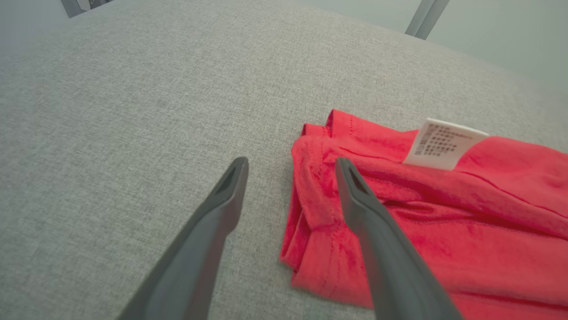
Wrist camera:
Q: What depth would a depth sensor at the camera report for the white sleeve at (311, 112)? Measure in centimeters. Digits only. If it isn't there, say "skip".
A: skip
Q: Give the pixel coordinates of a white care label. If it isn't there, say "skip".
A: (444, 143)
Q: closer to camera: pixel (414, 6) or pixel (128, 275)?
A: pixel (128, 275)
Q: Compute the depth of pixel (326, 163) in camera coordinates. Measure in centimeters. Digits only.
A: 11.9
